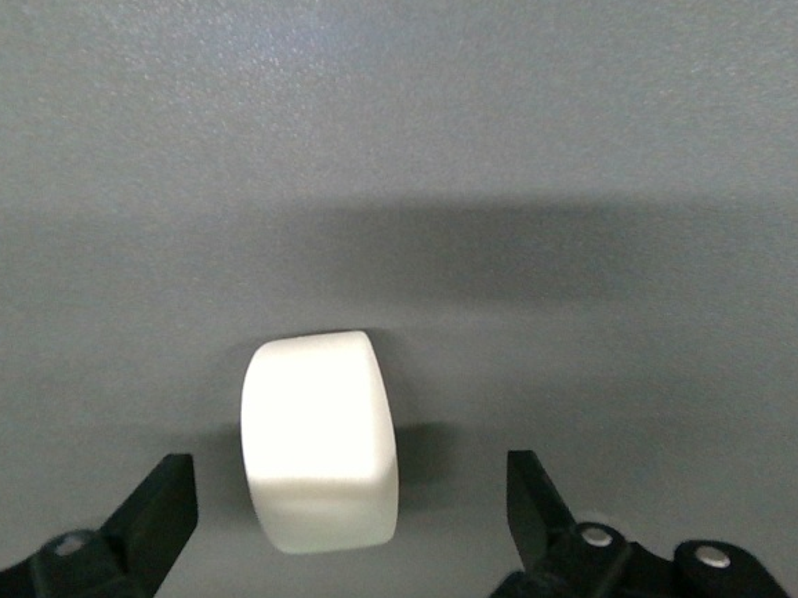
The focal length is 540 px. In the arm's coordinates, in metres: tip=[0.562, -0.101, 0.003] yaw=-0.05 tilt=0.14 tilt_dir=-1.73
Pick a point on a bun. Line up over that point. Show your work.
Bun: at (320, 460)
Going straight down, the gripper lands at: (353, 487)
Gap right in the picture ≈ -0.005 m
Gap up in the picture ≈ 0.024 m
Picture right, in the arm's axes = (cos(yaw), sin(yaw)) = (cos(-0.05), sin(-0.05)) = (0.999, -0.050)
Picture up, in the arm's axes = (-sin(yaw), cos(yaw)) = (0.050, 0.999)
Move = gap right × picture right + gap up × picture up = -0.005 × (0.999, -0.050) + 0.024 × (0.050, 0.999) = (-0.004, 0.024) m
Goal = tip + move = (0.562, -0.101) + (-0.004, 0.024) = (0.558, -0.077) m
Distance to move = √((-0.004)² + 0.024²) = 0.024 m
Lined up before the move (within 0.02 m)? 0.024 ≥ 0.02, so no
